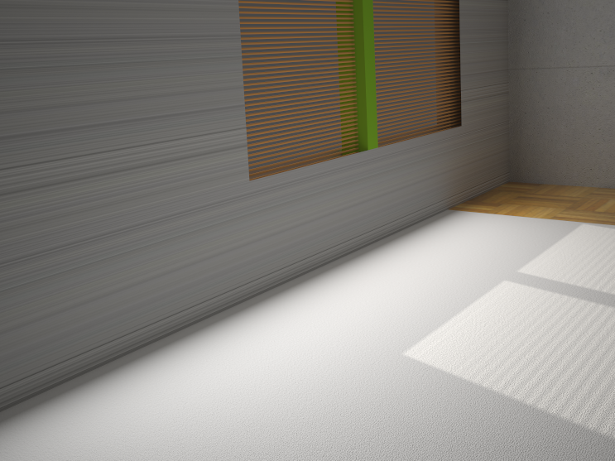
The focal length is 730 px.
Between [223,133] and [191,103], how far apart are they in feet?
0.93

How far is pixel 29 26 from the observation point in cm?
283

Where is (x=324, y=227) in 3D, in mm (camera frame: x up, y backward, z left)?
(23, -4687, -104)

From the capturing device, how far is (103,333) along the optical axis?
3.33 meters

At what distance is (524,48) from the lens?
6844mm

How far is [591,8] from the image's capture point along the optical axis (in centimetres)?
643

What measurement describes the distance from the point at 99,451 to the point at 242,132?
1897 millimetres

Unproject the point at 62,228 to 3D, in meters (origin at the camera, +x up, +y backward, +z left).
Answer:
(0.01, -3.07, 1.04)

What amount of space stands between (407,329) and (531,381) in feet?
2.36

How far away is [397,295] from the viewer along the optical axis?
4123mm

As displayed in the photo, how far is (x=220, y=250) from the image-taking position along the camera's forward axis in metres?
3.91

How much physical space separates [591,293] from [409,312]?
1004 mm

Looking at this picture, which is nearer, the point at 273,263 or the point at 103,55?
the point at 103,55

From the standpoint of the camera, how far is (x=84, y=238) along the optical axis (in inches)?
125

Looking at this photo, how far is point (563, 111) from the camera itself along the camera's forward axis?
267 inches

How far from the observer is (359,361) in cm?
329

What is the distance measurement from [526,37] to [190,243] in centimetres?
447

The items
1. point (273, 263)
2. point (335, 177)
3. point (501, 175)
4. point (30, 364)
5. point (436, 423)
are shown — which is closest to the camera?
point (436, 423)

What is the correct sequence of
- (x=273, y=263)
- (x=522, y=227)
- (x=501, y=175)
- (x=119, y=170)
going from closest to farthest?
(x=119, y=170) → (x=273, y=263) → (x=522, y=227) → (x=501, y=175)

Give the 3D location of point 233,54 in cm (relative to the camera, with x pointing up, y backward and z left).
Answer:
(94, -382, 40)

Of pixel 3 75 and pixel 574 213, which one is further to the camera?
pixel 574 213

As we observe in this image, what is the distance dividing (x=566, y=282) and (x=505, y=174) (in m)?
3.07

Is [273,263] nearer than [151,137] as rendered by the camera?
No
